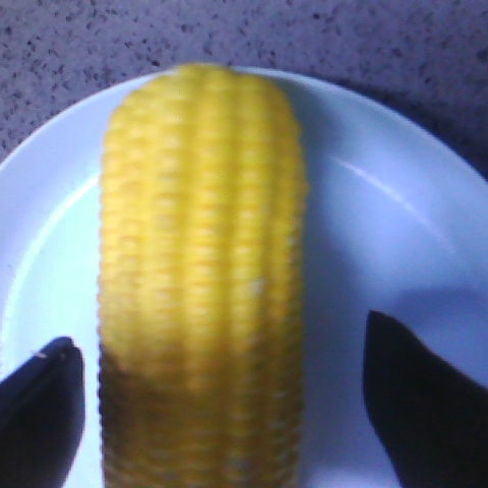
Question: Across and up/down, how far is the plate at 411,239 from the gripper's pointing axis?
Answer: Move the gripper 4.8 centimeters to the right and 2.2 centimeters up.

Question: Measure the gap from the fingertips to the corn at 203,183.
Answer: Estimated at 4.4 centimeters.

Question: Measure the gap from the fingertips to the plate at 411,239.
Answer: Estimated at 5.9 centimeters.

